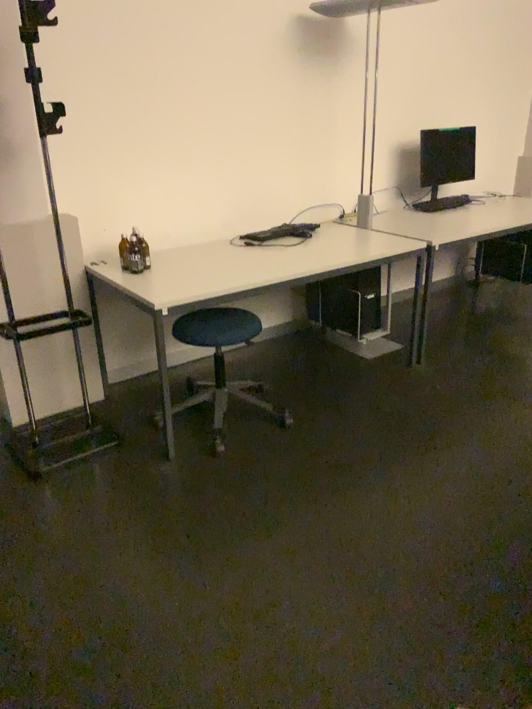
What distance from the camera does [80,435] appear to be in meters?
2.76

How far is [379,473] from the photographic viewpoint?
2449 millimetres

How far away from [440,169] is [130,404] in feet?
8.49

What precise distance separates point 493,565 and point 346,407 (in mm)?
1156

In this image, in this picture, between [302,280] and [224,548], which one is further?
[302,280]

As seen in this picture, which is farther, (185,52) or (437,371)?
(437,371)

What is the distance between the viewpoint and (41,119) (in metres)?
2.50

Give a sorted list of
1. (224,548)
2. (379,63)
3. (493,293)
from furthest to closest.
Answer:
1. (493,293)
2. (379,63)
3. (224,548)

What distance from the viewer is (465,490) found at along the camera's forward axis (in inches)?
91.7

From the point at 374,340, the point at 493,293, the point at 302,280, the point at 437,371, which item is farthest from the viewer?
the point at 493,293

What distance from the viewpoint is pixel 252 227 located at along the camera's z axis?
141 inches

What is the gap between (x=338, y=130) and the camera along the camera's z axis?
147 inches

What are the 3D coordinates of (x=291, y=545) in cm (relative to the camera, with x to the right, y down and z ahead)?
(9, 70, 206)

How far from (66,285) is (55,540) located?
126 centimetres

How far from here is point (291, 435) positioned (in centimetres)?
276

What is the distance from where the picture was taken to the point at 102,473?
2479 millimetres

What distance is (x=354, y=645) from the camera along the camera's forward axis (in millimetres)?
1685

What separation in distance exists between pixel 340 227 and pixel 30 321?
1809 millimetres

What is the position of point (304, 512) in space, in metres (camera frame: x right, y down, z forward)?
(0.15, 0.63, 2.23)

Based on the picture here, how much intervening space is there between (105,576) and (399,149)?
340 cm

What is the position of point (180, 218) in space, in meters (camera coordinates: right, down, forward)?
(-0.47, -0.71, 3.27)

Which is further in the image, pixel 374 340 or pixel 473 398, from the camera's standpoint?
pixel 374 340

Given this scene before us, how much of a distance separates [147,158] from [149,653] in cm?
233
